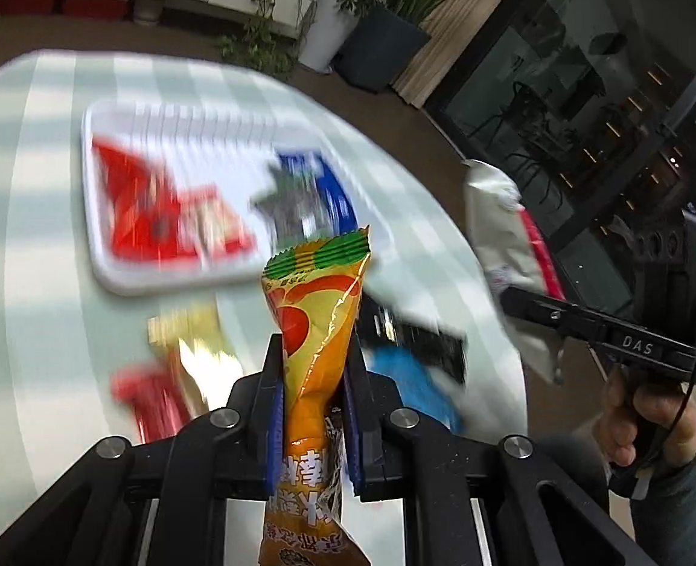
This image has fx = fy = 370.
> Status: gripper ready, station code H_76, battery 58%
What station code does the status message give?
H_76
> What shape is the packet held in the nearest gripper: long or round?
Long
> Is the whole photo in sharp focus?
No, the table and the things on it are blurred, while the nearest gripper is fairly sharp.
> distance camera the light blue packet located at (416, 390)
Give it in centimeters. Round it.
31
> Give the depth of the white tray located at (132, 275) relative to the camera. Give it in centimeters. Round it.
23
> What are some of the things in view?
Snack packets, a tray, a checked tablecloth, grippers, potted plants
